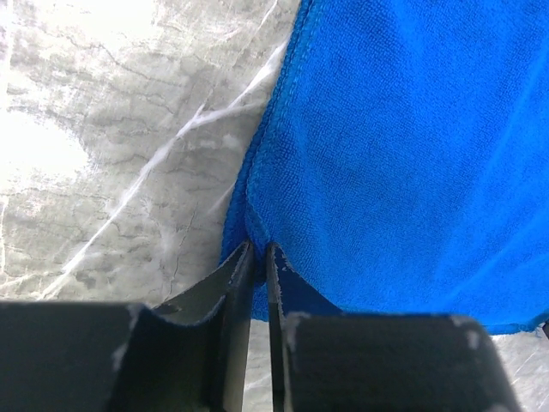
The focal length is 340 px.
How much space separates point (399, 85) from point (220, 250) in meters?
0.105

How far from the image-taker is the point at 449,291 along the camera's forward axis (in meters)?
0.212

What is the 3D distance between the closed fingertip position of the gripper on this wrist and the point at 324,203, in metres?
0.036

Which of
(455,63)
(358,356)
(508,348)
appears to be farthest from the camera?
(508,348)

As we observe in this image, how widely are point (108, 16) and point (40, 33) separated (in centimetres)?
2.0

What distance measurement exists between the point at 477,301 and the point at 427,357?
24.2 cm

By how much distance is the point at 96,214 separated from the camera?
12.4cm

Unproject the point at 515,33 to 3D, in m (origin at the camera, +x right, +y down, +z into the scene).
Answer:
(0.111, -0.080, 0.153)

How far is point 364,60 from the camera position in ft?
0.441

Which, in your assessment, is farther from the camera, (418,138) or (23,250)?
(418,138)

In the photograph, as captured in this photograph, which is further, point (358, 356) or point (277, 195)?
point (277, 195)

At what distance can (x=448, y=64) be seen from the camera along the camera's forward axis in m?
0.148

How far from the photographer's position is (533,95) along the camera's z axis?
0.173 meters

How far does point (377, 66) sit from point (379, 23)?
1.6 cm

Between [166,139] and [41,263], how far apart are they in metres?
0.065

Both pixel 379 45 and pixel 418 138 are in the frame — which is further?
pixel 418 138

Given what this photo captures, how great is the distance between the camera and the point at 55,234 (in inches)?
4.77

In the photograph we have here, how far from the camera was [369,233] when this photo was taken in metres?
0.171

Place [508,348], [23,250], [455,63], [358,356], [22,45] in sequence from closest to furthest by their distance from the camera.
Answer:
[358,356], [22,45], [23,250], [455,63], [508,348]

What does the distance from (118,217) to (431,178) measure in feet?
0.483

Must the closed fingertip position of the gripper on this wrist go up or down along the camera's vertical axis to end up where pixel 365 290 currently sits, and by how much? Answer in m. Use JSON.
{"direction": "down", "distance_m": 0.028}

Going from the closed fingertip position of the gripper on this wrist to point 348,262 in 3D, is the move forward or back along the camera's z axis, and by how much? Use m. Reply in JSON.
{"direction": "forward", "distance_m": 0.025}

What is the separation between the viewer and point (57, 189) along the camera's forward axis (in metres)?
0.116

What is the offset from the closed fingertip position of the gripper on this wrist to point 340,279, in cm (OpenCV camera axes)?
(4.1, 2.0, 2.7)

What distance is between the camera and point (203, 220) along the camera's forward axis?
0.140 meters

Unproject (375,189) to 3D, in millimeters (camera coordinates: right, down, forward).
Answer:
(49, -9, 161)

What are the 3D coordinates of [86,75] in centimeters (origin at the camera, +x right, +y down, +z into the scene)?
(-6.0, -4.3, 10.7)
